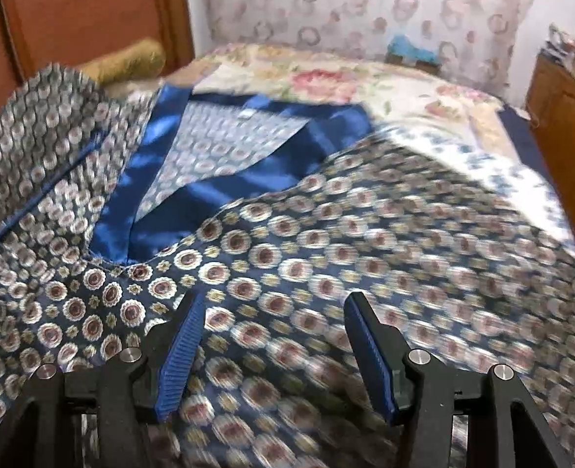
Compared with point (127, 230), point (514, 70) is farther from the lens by 114.9 centimetres.
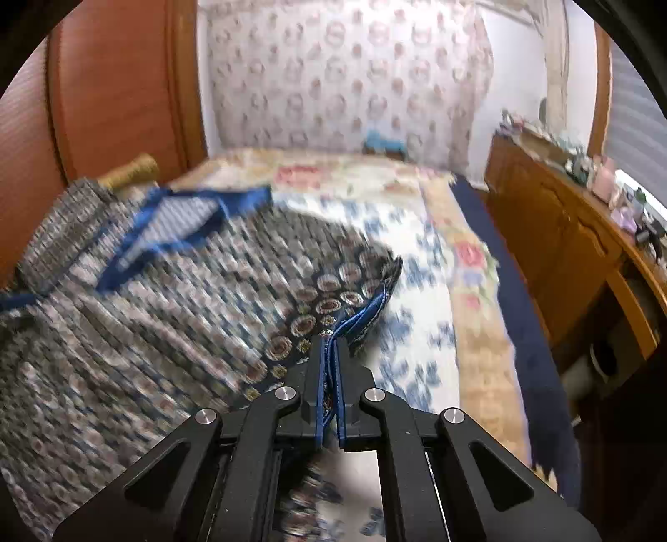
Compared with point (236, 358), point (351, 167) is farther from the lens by 105.0 centimetres.
